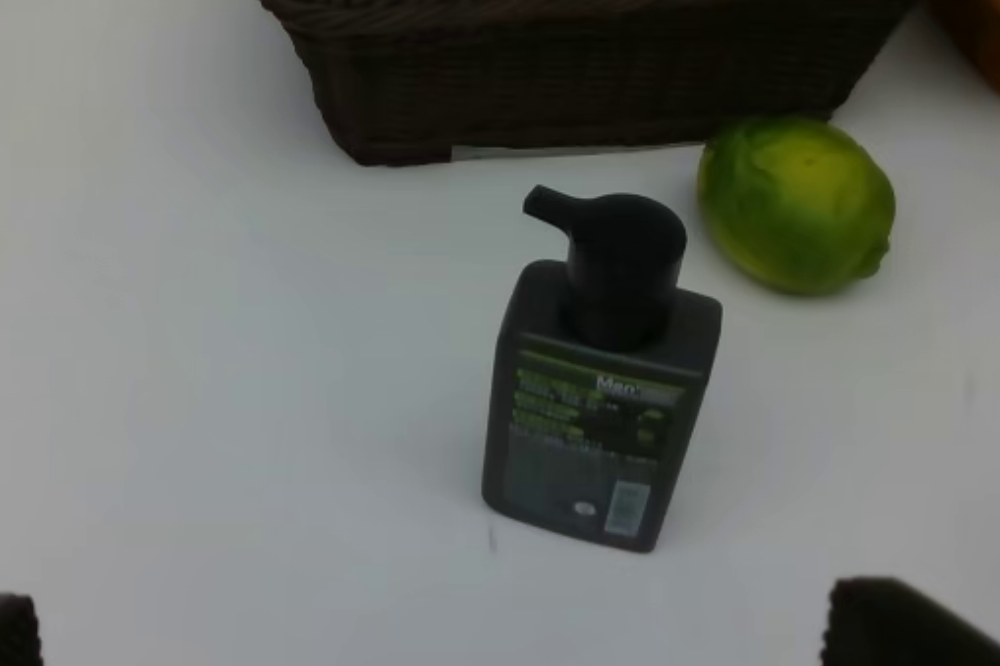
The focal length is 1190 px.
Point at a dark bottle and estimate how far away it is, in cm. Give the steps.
Location: (604, 346)
Opposite edges: (497, 346), (703, 386)
Size in pixels = sqrt((703 - 497)**2 + (386 - 346)**2) = 210 px
Real size ~ 6.1 cm
Depth = focal length * real size / size in pixels = 1190 * 6.1 / 210 = 34.6 cm
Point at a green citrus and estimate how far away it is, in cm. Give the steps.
Location: (794, 197)
Opposite edges: (796, 118), (796, 291)
Size in pixels = 291 - 118 = 173 px
Real size ~ 6.9 cm
Depth = focal length * real size / size in pixels = 1190 * 6.9 / 173 = 47.5 cm
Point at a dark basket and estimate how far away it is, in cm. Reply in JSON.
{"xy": [468, 0], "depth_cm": 45.7}
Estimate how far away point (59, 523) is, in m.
0.419
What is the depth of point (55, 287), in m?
0.490
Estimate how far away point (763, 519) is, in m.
0.423
